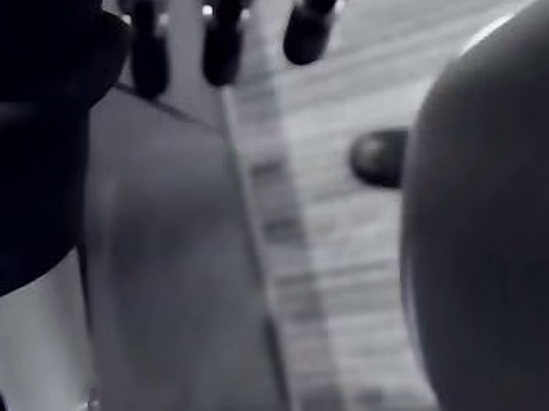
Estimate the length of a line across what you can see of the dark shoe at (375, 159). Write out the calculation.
Real span ≈ 5.9 cm
Opposite edges: (372, 184), (380, 132)
Span in the image = √((380 − 372)² + (184 − 132)²) = 53 px
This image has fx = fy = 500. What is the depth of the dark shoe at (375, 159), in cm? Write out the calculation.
Depth = focal length × real span ÷ span in the image = 500 × 5.9 ÷ 53 = 55.7 cm
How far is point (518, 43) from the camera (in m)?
0.18
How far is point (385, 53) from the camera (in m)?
0.56
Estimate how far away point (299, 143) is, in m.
0.59
